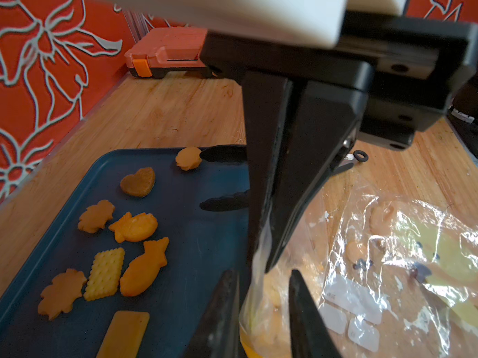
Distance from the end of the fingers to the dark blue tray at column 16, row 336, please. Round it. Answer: 31 centimetres
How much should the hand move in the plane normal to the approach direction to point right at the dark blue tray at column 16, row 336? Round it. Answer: 25 centimetres to the left, then 17 centimetres down
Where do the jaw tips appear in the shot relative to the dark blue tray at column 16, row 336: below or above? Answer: above
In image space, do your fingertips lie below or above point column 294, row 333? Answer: above
